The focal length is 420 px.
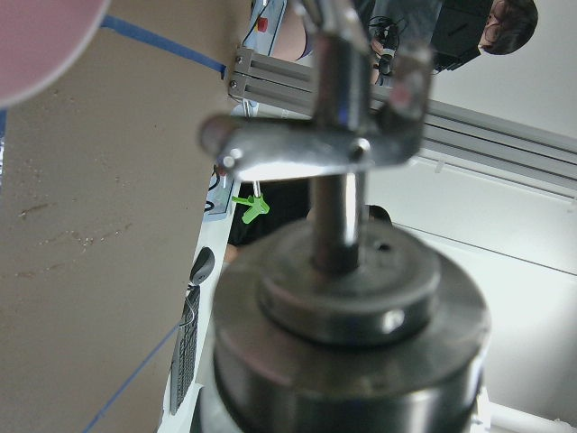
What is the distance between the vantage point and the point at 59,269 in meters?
0.31

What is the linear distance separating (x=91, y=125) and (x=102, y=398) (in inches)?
12.48

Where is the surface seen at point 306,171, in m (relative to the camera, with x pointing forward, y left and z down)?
(0.140, -0.006, -0.015)

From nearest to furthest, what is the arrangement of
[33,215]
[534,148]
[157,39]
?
[33,215], [157,39], [534,148]

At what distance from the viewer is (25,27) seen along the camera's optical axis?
3.13 inches

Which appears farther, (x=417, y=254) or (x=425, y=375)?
(x=417, y=254)

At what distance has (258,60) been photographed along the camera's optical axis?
55.1 centimetres

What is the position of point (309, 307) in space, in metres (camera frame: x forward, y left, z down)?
(0.139, -0.007, 0.031)

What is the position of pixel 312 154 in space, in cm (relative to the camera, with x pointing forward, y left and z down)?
(13.8, -0.8, -2.0)

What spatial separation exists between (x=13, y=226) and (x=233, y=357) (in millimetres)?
185

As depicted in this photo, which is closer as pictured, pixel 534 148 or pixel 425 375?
pixel 425 375

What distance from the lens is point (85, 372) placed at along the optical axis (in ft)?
1.30

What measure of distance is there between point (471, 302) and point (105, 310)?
0.35m

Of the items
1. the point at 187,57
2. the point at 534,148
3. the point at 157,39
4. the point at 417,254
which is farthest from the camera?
the point at 534,148

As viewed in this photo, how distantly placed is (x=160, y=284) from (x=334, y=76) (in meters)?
0.46

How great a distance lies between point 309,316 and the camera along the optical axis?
0.456ft

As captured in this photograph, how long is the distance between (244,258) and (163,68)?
266mm

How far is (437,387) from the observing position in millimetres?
127

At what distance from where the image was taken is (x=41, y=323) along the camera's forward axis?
0.30 meters

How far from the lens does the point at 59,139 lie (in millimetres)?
265

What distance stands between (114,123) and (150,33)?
0.08 metres

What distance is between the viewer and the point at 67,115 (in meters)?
0.27

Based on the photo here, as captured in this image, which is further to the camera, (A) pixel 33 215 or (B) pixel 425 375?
(A) pixel 33 215
